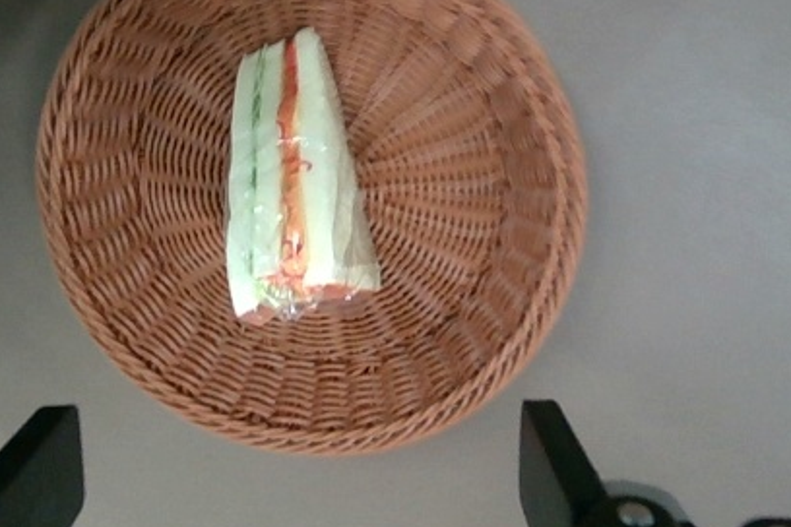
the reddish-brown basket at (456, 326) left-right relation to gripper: right
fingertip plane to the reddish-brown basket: 27 centimeters
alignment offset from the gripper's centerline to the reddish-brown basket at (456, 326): right 4 centimeters and down 9 centimeters
